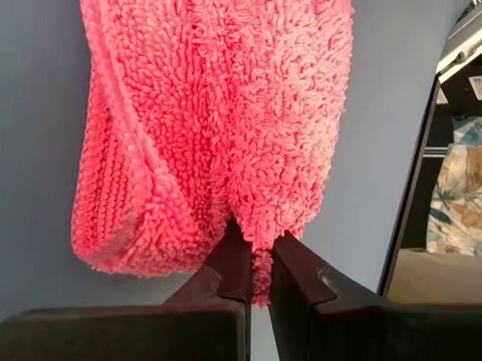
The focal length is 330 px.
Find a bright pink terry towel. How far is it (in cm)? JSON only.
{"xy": [220, 71], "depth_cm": 9.5}
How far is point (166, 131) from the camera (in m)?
0.10
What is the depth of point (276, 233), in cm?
9.1
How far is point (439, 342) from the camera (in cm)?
3.6
